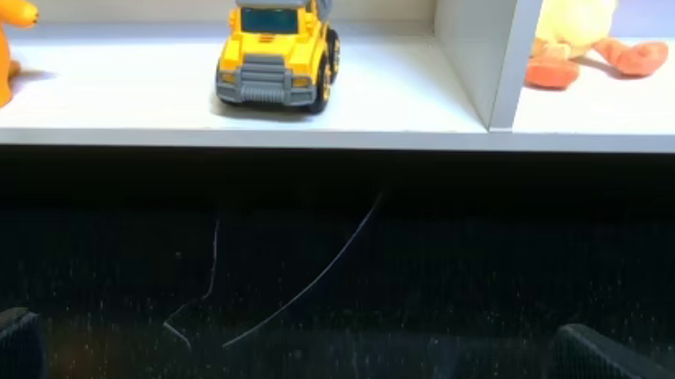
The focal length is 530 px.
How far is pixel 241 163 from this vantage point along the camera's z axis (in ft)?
1.422

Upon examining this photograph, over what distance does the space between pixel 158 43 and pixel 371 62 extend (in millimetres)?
172

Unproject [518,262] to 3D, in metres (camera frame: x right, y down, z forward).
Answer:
(0.113, 0.047, 0.353)

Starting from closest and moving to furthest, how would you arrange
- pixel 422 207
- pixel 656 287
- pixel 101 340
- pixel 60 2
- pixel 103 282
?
pixel 101 340 < pixel 103 282 < pixel 656 287 < pixel 422 207 < pixel 60 2

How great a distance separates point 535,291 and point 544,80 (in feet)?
0.427

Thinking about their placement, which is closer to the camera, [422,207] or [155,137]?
[155,137]

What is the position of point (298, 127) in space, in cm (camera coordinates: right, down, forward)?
(-2.3, -3.5, 29.9)

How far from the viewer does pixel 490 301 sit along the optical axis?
32.4cm

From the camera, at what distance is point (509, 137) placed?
304 millimetres

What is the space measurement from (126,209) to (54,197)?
6.3 centimetres

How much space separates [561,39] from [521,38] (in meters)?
0.097

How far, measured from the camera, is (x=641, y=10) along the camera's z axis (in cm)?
44.2

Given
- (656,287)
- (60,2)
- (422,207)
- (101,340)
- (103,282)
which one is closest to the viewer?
(101,340)

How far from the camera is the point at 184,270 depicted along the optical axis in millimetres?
327

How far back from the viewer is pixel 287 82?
0.285 meters

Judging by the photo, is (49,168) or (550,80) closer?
(550,80)

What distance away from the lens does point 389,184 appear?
0.419m

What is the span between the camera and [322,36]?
0.316 metres

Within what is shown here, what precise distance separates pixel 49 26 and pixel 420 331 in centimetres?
40.6

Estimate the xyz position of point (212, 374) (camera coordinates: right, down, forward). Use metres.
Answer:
(-0.065, 0.096, 0.265)

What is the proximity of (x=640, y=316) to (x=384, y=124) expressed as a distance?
7.12 inches

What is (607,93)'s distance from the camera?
0.346 meters

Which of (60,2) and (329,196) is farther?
(60,2)
